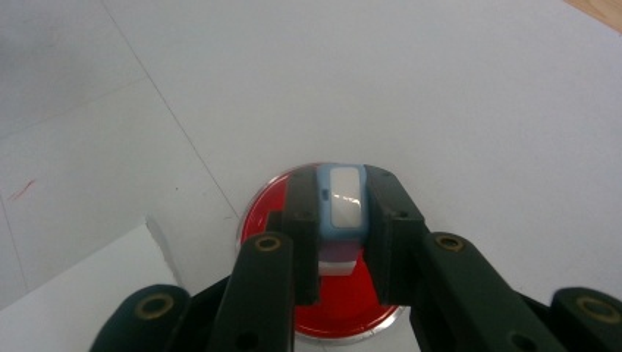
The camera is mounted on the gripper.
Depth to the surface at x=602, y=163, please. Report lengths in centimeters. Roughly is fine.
The depth is 18 centimeters.

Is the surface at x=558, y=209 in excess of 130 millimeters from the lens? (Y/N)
Y

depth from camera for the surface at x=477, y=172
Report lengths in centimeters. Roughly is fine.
17 centimeters.

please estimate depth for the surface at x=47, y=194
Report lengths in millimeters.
Depth: 159 millimeters.

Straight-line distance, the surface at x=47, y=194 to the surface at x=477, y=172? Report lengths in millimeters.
Approximately 224 millimeters.

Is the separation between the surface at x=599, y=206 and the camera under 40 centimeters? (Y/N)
Y

